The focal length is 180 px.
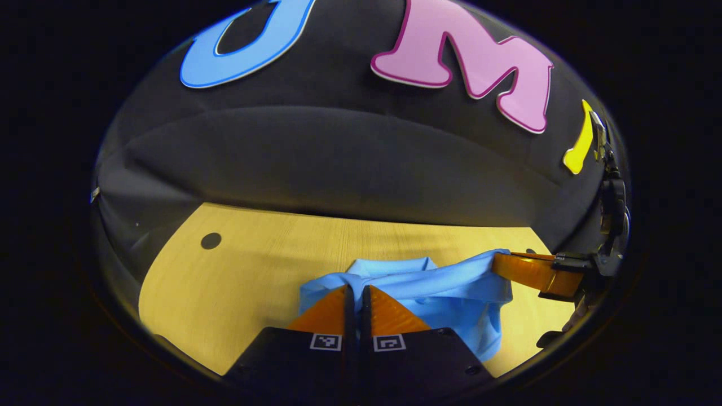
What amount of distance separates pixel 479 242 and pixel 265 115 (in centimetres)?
52.5

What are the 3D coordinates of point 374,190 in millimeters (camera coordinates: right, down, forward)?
(24, -29, 298)

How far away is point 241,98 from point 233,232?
0.303 m

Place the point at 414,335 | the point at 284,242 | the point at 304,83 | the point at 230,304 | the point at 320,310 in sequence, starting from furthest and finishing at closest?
the point at 284,242
the point at 230,304
the point at 304,83
the point at 320,310
the point at 414,335

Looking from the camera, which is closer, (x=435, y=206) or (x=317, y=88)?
(x=317, y=88)

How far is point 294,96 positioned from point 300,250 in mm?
286

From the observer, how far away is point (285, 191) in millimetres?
299

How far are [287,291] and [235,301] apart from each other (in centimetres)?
9.5

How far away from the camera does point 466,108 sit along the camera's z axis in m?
0.180

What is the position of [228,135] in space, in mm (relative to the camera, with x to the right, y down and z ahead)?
(-199, -123, 199)

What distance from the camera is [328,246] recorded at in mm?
333

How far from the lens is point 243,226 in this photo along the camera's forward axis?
342mm

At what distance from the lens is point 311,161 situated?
250 millimetres

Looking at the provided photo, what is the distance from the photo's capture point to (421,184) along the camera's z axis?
0.966ft

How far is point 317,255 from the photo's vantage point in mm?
309

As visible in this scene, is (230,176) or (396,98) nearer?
(396,98)

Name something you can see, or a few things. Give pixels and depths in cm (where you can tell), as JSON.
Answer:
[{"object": "wooden tabletop", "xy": [247, 270], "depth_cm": 25.0}, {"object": "light blue shirt", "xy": [434, 281]}]

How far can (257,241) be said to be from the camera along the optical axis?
312mm
